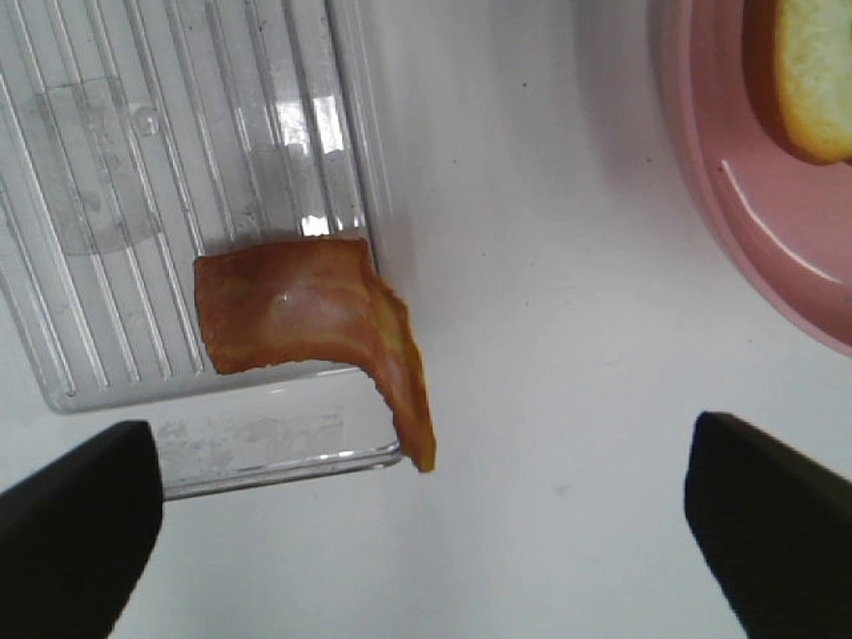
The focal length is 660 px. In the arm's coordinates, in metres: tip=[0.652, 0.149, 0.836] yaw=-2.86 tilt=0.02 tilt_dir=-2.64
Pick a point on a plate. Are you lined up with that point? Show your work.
Plate: pixel (776, 209)
Where the gripper would land: (418, 384)
Offset right in the image ≈ 0.115 m
Offset up in the image ≈ 0.024 m
Image right, in the arm's axes = (cos(yaw), sin(yaw)) = (cos(-2.86), sin(-2.86)) = (-0.961, -0.278)
Image up, in the arm's axes = (-sin(yaw), cos(yaw)) = (0.278, -0.961)
Move = offset right × image right + offset up × image up = 0.115 × (-0.961, -0.278) + 0.024 × (0.278, -0.961) = (-0.104, -0.055) m
New position = tip + move = (0.652, 0.149) + (-0.104, -0.055) = (0.548, 0.094) m
Length of the move = √((-0.104)² + (-0.055)²) = 0.118 m
Lined up (within 0.02 m)? 0.118 ≥ 0.02, so no
